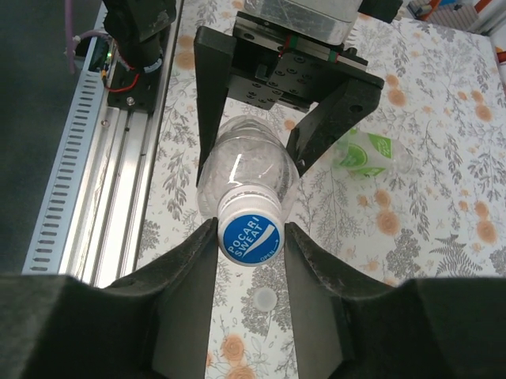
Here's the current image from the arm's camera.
the white cap at pixel column 250, row 220 measured width - 2.8 centimetres.
viewer distance to the flowered table cover - 52.6 centimetres.
depth to the white cap at pixel column 250, row 220 - 13.3 centimetres.
